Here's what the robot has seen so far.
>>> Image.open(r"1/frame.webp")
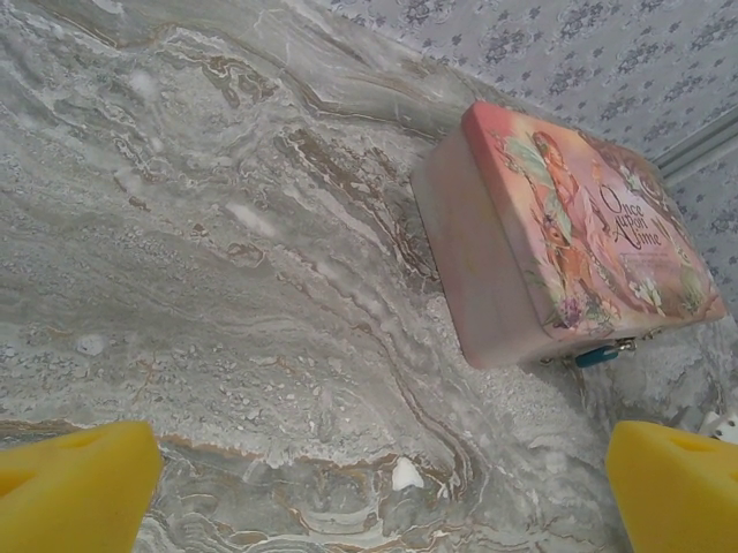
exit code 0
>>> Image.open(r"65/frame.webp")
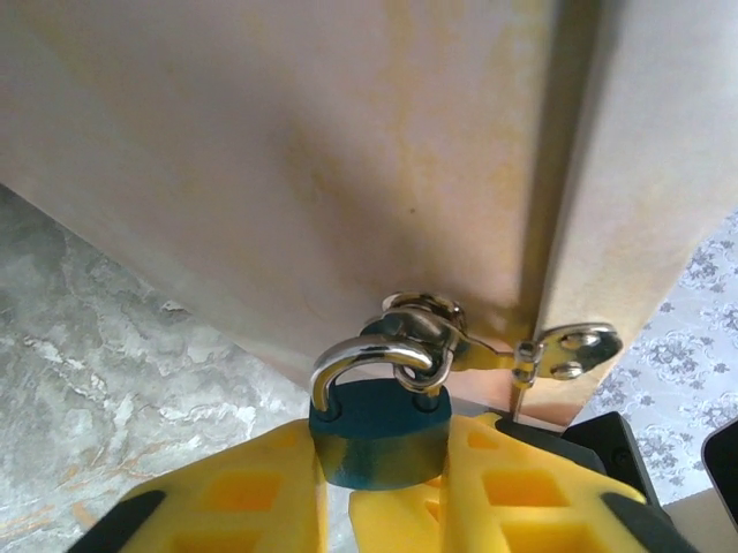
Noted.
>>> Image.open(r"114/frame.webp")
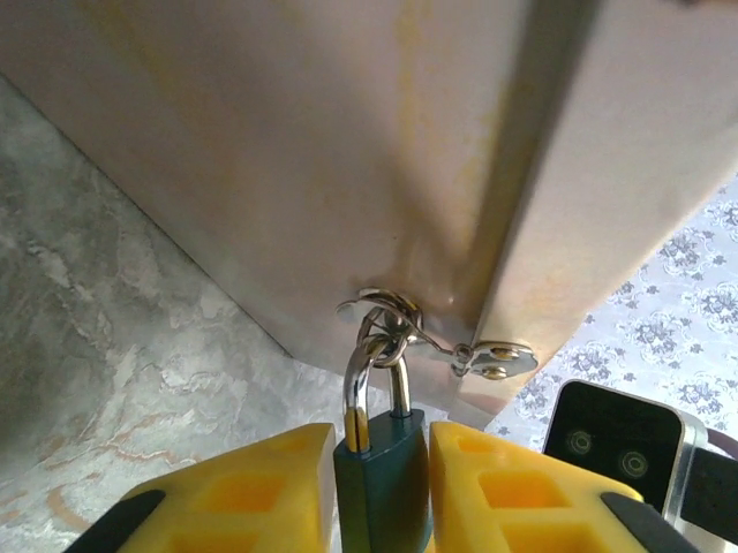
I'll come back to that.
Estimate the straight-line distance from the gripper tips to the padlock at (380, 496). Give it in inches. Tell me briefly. Distance from the fingertips to the padlock at (380, 496): 0.5 inches.
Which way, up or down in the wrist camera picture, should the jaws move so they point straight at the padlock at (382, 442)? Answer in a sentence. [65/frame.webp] Aiming the end effector at the padlock at (382, 442) requires, in the camera image, a move up.
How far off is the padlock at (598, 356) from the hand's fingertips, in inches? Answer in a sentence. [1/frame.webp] The distance from the fingertips to the padlock at (598, 356) is 12.6 inches.
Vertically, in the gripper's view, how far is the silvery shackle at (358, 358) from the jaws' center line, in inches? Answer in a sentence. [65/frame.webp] To line the gripper up with the silvery shackle at (358, 358) in its own frame, it must move 1.1 inches up.
